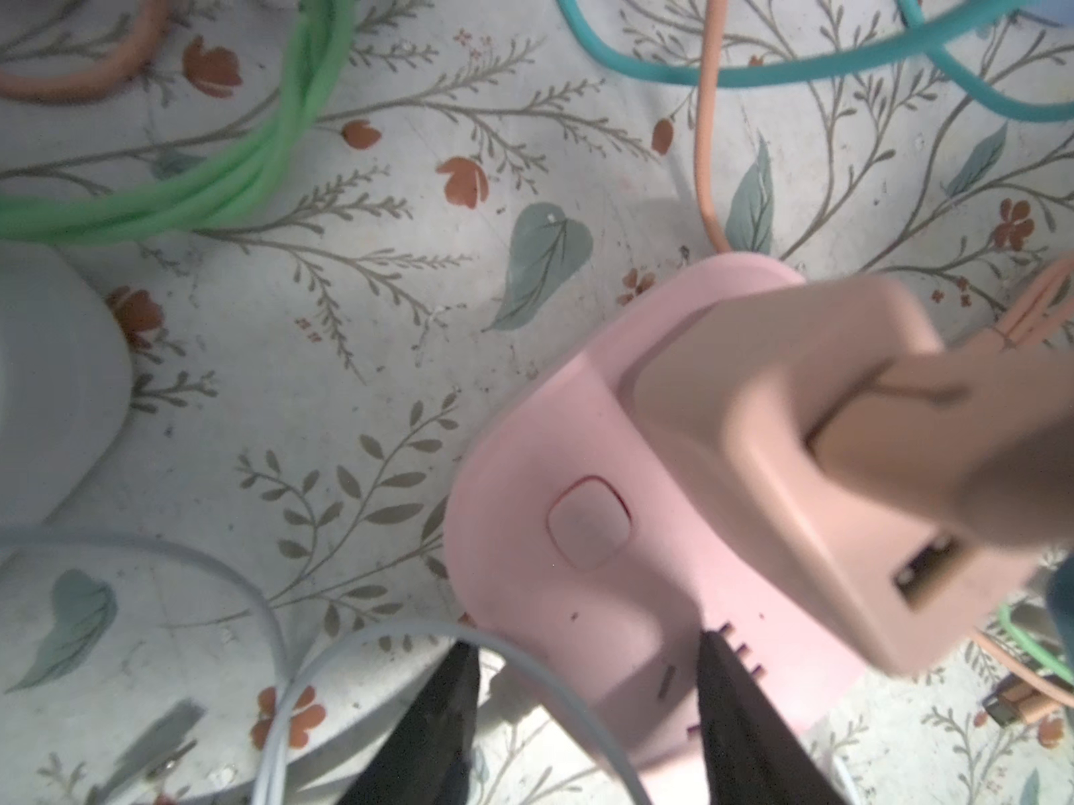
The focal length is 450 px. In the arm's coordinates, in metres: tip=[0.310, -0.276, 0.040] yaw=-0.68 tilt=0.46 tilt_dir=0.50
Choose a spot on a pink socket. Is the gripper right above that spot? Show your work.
Pink socket: pixel (570, 598)
Going straight down, the gripper lands at: (582, 662)
Offset right in the image ≈ -0.002 m
Offset up in the image ≈ 0.014 m
Image right, in the arm's axes = (cos(yaw), sin(yaw)) = (cos(-0.68), sin(-0.68)) = (0.778, -0.629)
Image up, in the arm's axes = (-sin(yaw), cos(yaw)) = (0.629, 0.778)
Move = offset right × image right + offset up × image up = -0.002 × (0.778, -0.629) + 0.014 × (0.629, 0.778) = (0.007, 0.012) m
Goal = tip + move = (0.310, -0.276) + (0.007, 0.012) = (0.317, -0.264) m
Distance to move = √(0.007² + 0.012²) = 0.014 m
Lined up (within 0.02 m)? 0.014 < 0.02, so yes
